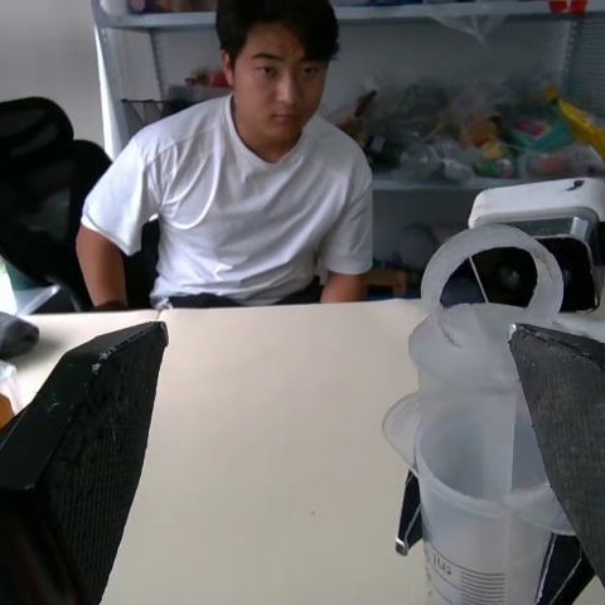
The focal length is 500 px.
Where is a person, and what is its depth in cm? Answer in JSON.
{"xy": [253, 190], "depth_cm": 93.6}
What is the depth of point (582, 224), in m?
0.174
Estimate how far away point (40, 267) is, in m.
1.031
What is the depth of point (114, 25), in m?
1.343
